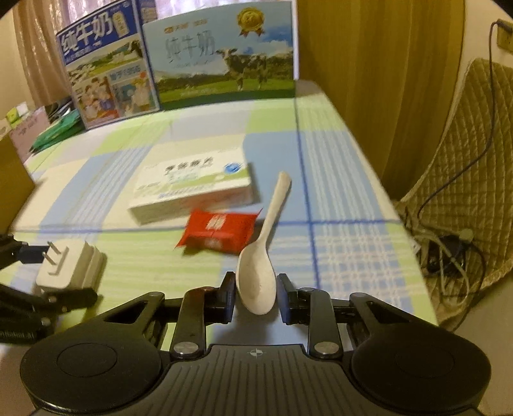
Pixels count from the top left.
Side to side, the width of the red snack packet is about 3.2 centimetres.
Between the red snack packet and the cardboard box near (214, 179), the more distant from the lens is the cardboard box.
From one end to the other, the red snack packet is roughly 5.6 centimetres.
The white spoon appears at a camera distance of 15.6 centimetres.
